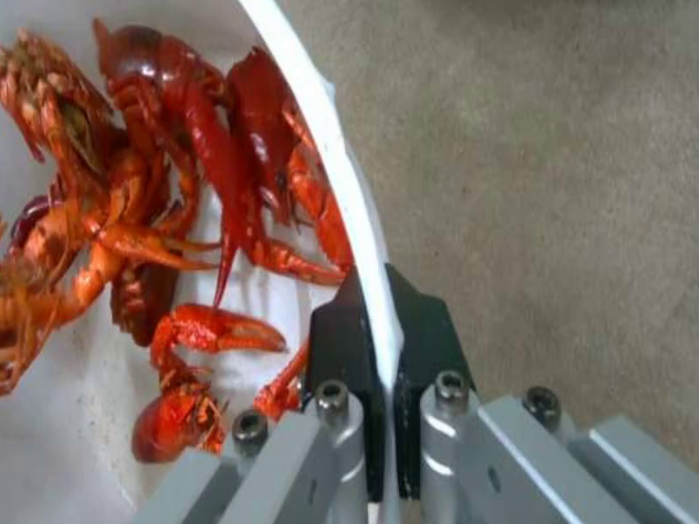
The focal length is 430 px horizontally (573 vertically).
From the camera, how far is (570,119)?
0.65 metres

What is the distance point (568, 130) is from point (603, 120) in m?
0.05

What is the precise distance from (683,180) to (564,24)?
0.23 meters

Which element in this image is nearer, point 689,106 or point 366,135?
point 689,106

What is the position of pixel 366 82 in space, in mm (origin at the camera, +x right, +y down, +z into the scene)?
(31, -249, 784)

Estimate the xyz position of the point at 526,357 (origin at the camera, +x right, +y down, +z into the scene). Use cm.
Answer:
(29.8, 12.1, 72.3)

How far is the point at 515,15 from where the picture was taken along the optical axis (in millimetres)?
666

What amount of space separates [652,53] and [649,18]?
3.7cm

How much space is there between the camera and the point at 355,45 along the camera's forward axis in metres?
0.78

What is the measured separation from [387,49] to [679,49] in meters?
0.42

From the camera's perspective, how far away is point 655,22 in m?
0.59

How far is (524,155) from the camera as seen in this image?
2.248 ft

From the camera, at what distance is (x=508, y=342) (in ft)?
2.40

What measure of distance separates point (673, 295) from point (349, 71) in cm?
58.2

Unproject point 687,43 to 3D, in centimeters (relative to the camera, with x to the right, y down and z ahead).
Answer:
(45.4, -22.0, 57.7)

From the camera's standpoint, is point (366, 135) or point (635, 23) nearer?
point (635, 23)

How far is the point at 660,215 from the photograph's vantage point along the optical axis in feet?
1.99

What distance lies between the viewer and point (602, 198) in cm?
64.0

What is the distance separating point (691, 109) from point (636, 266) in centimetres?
17.1

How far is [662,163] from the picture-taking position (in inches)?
23.63
